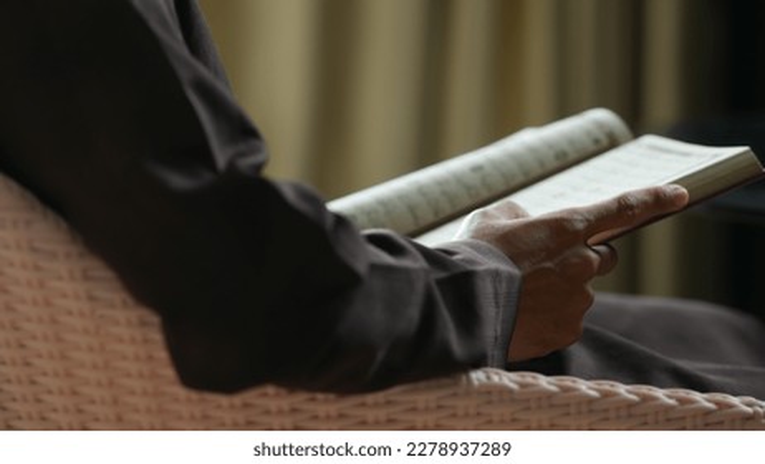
est. length of the book page @ (630, 176) (centimeters) = 22
